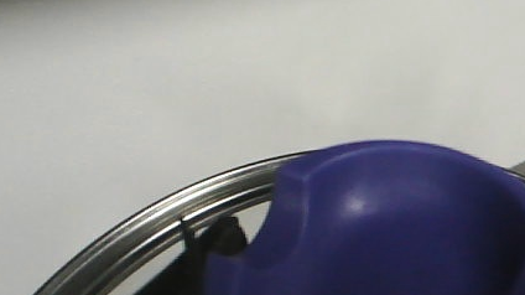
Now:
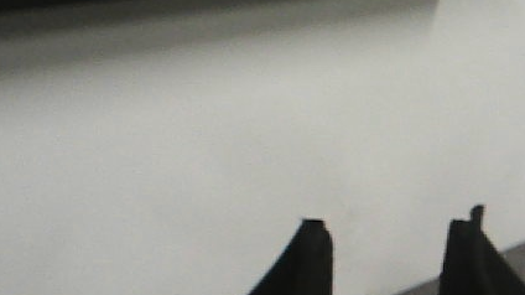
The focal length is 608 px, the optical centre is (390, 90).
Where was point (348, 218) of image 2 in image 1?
hidden
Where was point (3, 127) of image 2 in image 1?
out of view
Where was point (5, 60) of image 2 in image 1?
out of view
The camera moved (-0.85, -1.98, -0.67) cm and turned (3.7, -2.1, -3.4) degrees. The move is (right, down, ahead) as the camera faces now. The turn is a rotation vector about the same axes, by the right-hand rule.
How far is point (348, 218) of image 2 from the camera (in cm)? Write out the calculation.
Match in image 1: hidden, so can't triangulate
Depth by eye ≈ 52.2 cm
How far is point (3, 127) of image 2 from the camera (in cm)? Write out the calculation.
Match in image 1: out of view, so can't triangulate
Depth by eye ≈ 37.0 cm
